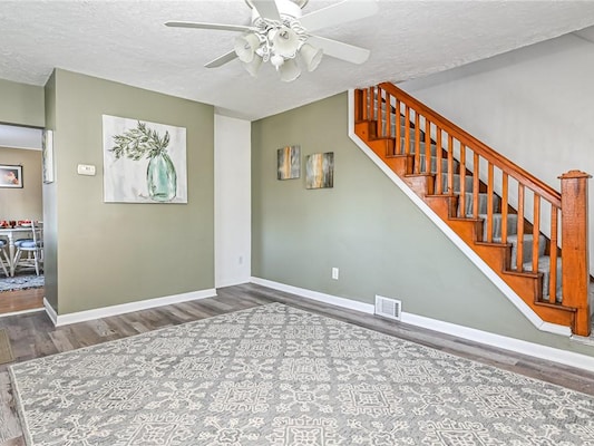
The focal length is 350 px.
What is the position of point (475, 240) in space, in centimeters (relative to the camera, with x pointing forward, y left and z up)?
(297, -150, -15)

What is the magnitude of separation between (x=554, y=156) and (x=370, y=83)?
191 centimetres

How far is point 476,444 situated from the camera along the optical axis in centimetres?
164

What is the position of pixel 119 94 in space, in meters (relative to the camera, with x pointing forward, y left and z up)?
(3.53, 1.85, 1.34)

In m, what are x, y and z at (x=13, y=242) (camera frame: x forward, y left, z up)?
(6.07, 5.14, -0.35)

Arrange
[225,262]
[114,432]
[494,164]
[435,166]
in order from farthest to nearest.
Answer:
[225,262], [435,166], [494,164], [114,432]

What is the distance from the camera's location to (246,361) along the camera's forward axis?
246 centimetres

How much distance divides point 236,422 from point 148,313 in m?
2.22

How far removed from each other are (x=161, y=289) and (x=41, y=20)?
2695mm

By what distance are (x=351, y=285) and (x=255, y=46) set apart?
9.00 ft

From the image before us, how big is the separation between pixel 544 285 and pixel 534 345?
461 millimetres

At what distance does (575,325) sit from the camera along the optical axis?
8.20ft

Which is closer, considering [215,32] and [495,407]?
[495,407]

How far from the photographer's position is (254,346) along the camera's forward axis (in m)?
2.74

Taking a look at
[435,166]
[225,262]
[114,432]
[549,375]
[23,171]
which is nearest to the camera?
[114,432]

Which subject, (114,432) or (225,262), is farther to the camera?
(225,262)

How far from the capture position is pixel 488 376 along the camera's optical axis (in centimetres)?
231

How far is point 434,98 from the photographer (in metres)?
4.25

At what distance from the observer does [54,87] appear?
3182 mm

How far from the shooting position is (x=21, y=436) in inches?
64.8

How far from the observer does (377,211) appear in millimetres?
3672

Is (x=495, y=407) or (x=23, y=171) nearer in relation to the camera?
(x=495, y=407)

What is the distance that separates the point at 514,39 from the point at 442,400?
2636 mm
